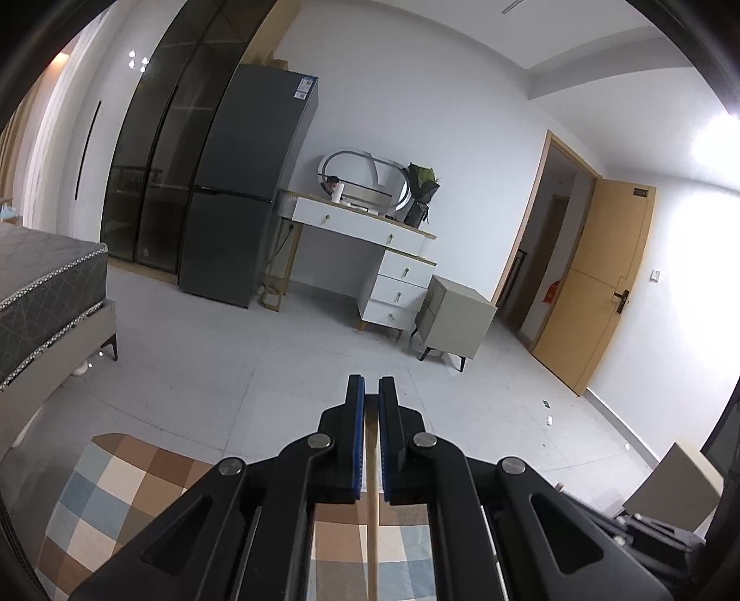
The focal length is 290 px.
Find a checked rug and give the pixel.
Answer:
[107,499]

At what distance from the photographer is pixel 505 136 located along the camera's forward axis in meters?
1.774

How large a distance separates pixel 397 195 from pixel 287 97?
3.383ft

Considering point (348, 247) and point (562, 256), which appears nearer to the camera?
point (348, 247)

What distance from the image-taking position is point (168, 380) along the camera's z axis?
845 mm

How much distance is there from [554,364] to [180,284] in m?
3.145

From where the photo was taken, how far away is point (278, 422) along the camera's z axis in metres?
0.908

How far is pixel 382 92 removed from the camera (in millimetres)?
1578

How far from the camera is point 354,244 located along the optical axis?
2076 mm

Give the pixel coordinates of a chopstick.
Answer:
[373, 523]

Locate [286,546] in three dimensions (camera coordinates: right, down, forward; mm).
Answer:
(-17, 48, 43)

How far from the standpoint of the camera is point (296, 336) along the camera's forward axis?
1.514 m

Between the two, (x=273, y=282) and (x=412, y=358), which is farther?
(x=273, y=282)

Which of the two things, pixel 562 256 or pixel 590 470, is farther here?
pixel 562 256

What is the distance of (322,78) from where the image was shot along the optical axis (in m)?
1.490

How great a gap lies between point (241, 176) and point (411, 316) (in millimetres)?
1330

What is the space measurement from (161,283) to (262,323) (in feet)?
2.530

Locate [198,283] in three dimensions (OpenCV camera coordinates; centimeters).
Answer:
(-101.9, -19.2, 148.1)

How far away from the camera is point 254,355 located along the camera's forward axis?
121.2 cm
